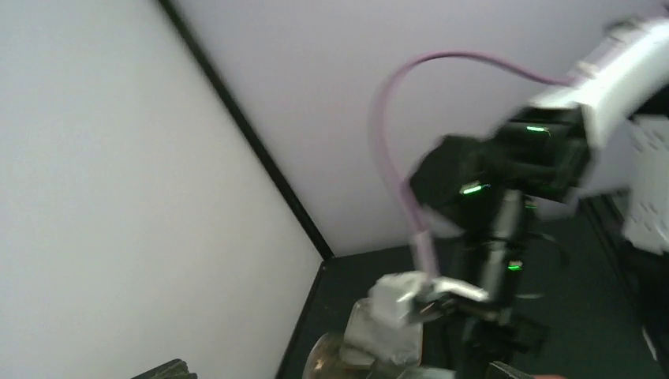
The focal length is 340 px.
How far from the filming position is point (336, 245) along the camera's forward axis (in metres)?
1.15

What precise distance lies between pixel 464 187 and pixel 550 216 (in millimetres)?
679

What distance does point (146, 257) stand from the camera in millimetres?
625

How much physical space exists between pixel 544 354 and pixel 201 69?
94.7 cm

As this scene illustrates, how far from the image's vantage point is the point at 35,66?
54.4cm

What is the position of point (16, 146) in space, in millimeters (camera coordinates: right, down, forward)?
(-471, -67, 498)

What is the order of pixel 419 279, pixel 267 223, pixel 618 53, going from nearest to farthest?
pixel 419 279
pixel 618 53
pixel 267 223

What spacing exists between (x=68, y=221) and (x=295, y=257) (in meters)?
0.58

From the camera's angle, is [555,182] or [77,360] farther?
[77,360]

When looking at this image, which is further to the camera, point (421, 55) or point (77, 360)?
point (421, 55)

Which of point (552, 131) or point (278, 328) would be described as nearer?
point (552, 131)

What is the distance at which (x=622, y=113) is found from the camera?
347 millimetres

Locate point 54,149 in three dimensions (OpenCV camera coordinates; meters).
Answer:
(-0.449, -0.067, 0.538)

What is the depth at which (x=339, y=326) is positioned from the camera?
0.84 meters

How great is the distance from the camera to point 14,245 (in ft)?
1.54

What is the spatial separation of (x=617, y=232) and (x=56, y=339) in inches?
39.39

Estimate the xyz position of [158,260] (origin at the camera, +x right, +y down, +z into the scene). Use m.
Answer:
(-0.337, 0.129, 0.646)

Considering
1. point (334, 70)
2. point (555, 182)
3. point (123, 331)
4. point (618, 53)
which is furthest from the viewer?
point (334, 70)

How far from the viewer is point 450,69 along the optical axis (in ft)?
2.43

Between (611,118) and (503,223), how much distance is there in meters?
0.16

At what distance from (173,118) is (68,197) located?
0.930ft

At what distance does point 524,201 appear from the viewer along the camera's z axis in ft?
0.99

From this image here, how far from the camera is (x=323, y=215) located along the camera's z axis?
3.565 ft
